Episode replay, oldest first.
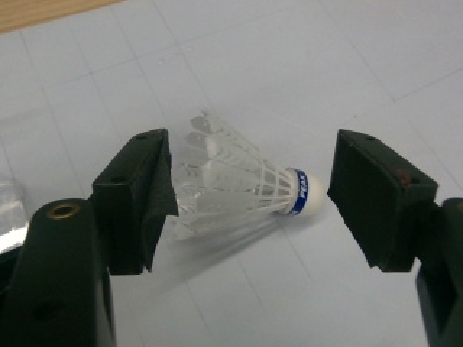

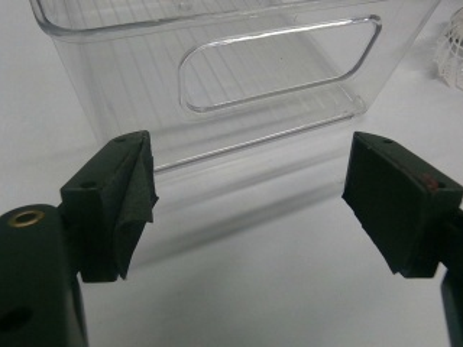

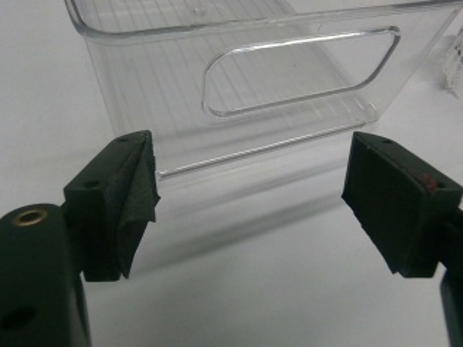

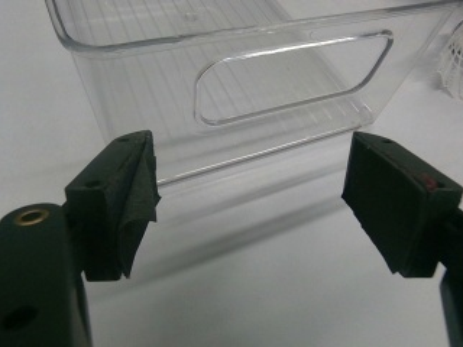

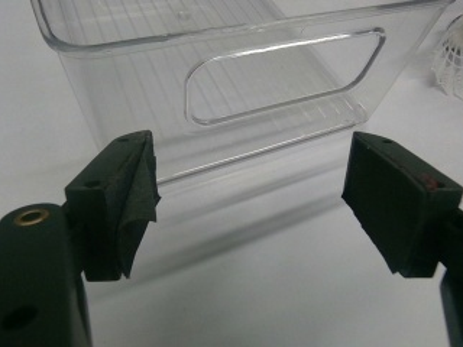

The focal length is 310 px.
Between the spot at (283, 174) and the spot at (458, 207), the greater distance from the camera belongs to the spot at (283, 174).
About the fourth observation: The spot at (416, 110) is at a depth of 0.204 meters.
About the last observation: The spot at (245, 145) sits 0.168 meters from the camera.
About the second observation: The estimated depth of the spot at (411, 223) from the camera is 0.078 meters.
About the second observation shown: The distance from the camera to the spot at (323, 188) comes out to 0.158 meters.
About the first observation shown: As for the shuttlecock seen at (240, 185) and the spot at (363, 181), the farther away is the shuttlecock seen at (240, 185).
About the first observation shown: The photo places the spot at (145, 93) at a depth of 0.200 meters.
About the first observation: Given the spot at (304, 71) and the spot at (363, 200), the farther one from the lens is the spot at (304, 71).
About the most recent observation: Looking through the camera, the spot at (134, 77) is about 0.091 meters away.
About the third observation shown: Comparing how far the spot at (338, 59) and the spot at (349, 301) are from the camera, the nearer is the spot at (349, 301).
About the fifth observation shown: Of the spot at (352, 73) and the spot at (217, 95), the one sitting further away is the spot at (352, 73).
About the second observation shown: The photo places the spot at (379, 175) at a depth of 0.090 meters.
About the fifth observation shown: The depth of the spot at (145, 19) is 0.218 meters.
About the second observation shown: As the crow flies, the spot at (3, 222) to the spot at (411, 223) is 0.096 meters.
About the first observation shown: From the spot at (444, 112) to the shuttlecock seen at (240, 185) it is 0.181 meters.
